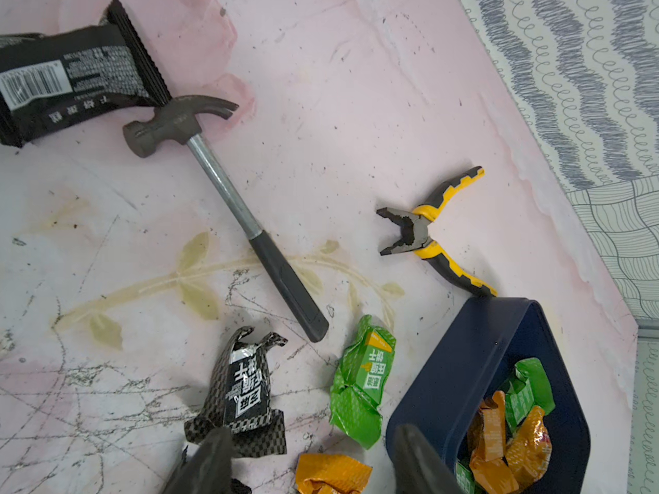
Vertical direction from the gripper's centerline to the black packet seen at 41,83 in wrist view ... up
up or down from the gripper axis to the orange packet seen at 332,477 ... down
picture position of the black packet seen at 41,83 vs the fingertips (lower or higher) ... higher
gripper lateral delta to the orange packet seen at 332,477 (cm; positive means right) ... 1.2
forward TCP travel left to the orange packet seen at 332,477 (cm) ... 7.7
